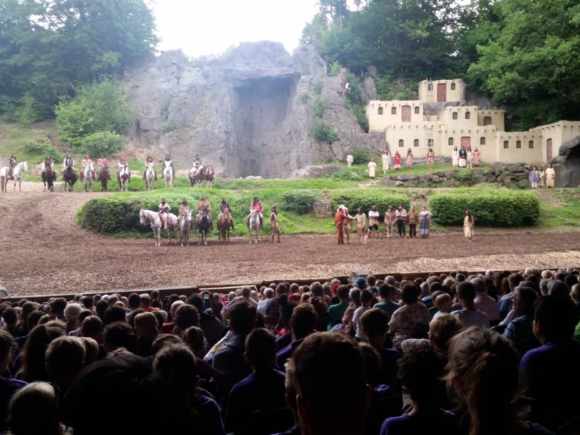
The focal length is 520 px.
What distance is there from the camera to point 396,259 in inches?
693

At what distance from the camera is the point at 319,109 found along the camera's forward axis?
4733 cm

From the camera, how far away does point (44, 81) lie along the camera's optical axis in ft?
158

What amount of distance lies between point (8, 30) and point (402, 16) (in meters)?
39.2

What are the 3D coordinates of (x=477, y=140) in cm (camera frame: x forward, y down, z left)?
(4474, -665, -1612)

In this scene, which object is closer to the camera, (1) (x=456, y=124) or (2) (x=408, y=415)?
(2) (x=408, y=415)

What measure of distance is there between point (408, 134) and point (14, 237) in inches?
1329

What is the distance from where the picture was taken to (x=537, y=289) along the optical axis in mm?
7652

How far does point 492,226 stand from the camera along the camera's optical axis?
27.8 meters

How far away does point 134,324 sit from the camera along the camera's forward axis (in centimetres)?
540

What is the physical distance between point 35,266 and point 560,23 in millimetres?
41595

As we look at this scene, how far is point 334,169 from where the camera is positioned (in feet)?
138

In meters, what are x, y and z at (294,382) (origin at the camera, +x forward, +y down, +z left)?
(2.02, 0.64, -0.02)

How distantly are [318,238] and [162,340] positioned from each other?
2140cm

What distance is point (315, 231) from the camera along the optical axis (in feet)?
87.8

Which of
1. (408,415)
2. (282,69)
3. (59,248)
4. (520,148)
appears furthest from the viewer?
(282,69)

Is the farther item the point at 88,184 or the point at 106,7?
the point at 106,7

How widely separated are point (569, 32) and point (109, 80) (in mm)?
39788

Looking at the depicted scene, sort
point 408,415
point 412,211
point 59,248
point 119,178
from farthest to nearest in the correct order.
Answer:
point 119,178 → point 412,211 → point 59,248 → point 408,415

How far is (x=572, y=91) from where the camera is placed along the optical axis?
133 feet

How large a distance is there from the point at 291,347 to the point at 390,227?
22129 mm

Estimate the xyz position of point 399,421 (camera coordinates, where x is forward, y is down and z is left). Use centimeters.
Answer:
(263, 103, -55)

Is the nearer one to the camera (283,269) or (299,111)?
(283,269)
